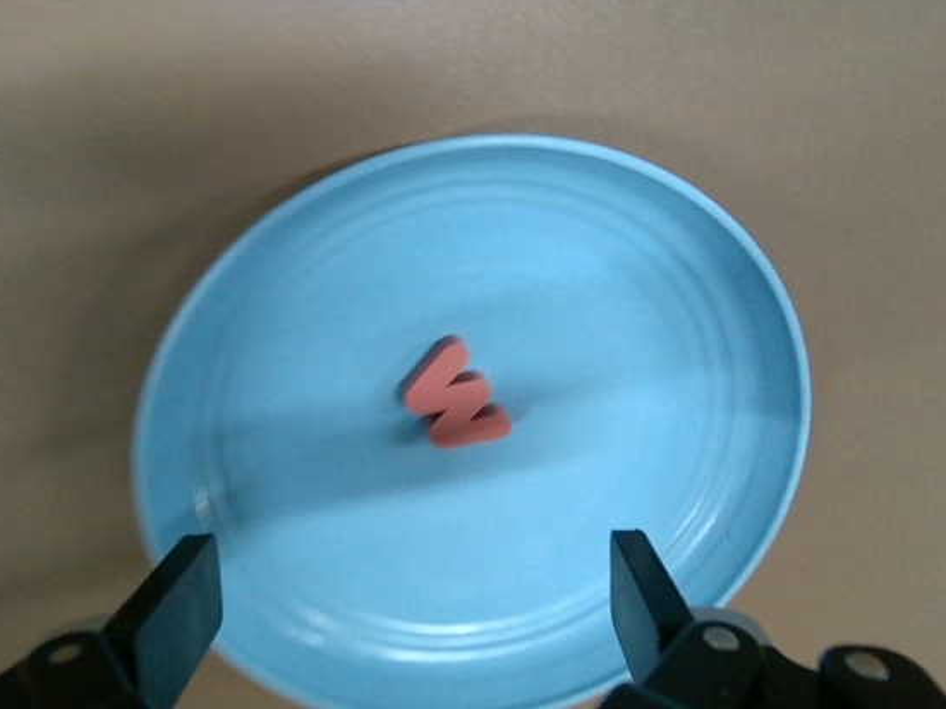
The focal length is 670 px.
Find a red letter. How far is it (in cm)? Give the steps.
Location: (457, 393)
Opposite edges: (424, 357), (475, 443)
Size in the image = √((475 - 424)² + (443 - 357)²) = 100 px
True size ≈ 3.2 cm
Depth = focal length × true size / size in the image = 670 × 3.2 / 100 = 21.4 cm
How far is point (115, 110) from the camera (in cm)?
16.9
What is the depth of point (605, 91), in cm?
18.6
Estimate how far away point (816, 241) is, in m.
0.21
